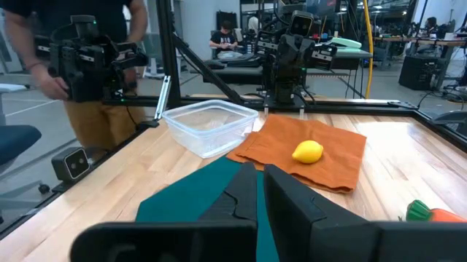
From the fingertips, how far forward (along the gripper axis) is the toy fruit at (307, 153)?
A. 169 mm B. 299 mm
-> B.
The gripper should point straight at the dark green cloth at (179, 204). How far must it move in each in-plane direction?
A. 89 mm to the left and 167 mm down B. 89 mm to the right and 167 mm up C. 89 mm to the right and 167 mm down D. 89 mm to the left and 167 mm up
-> A.
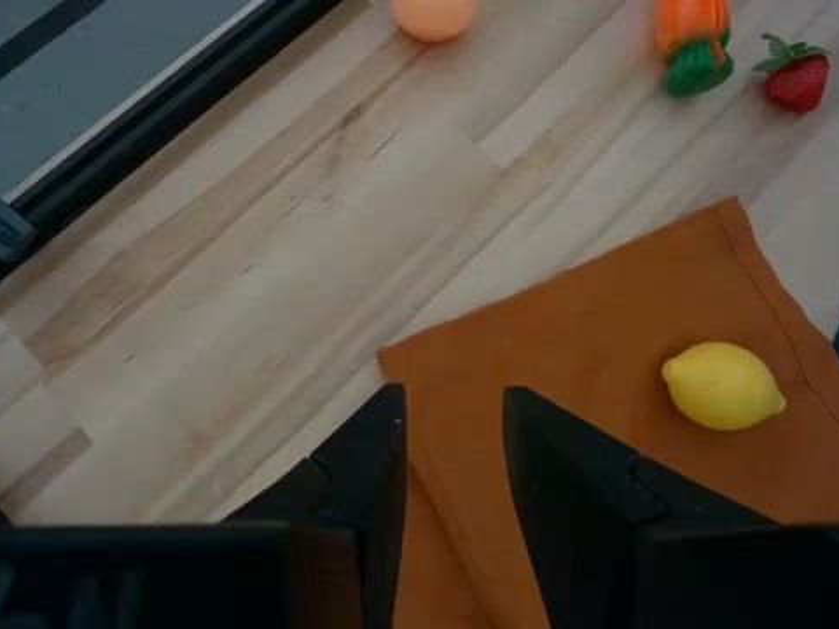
From the fingertips, how far forward (along the gripper axis) is the orange cloth at (579, 339)?
A. 123 mm B. 293 mm C. 190 mm
-> C.
The gripper should point straight at the orange vegetable at (679, 34). How far must it move in each in-plane direction?
A. 151 mm to the right and 101 mm up B. 151 mm to the left and 101 mm down C. 151 mm to the left and 101 mm up D. 151 mm to the right and 101 mm down
-> A.
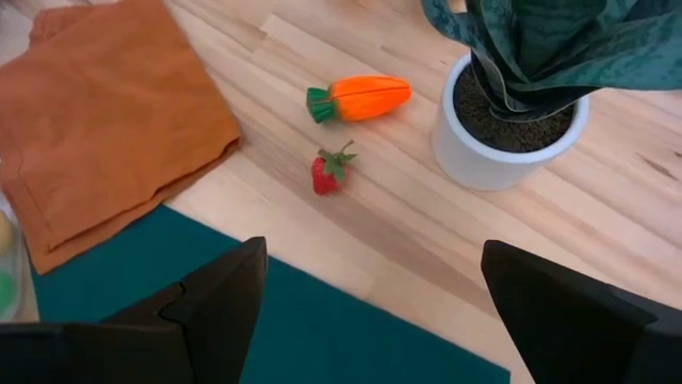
From the fingertips, how far forward (along the gripper axis) is the potted plant?
A. 50 mm B. 28 mm C. 89 mm D. 161 mm
-> C.
The gripper should point straight at the green cloth at (327, 339). How far must it move in each in-plane direction?
A. 19 mm to the left and 153 mm up B. 19 mm to the left and 153 mm down
-> B.
